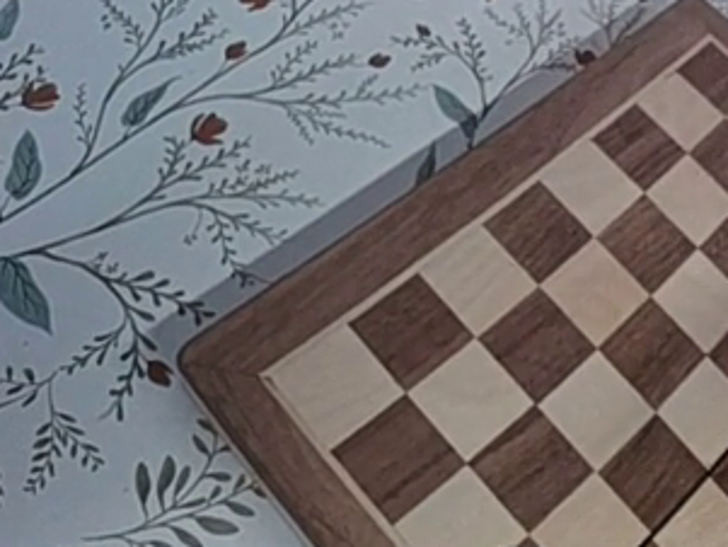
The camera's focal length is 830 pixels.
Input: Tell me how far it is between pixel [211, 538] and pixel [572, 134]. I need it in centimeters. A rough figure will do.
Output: Around 20 centimeters.
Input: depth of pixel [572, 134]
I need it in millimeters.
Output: Around 310 millimeters.
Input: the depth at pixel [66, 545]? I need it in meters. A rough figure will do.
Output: Around 0.25 meters.
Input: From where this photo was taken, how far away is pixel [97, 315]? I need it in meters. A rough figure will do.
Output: Around 0.28 meters.
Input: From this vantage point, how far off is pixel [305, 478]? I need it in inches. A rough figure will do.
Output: Around 10 inches.
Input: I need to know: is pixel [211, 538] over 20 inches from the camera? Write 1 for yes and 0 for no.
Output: 0
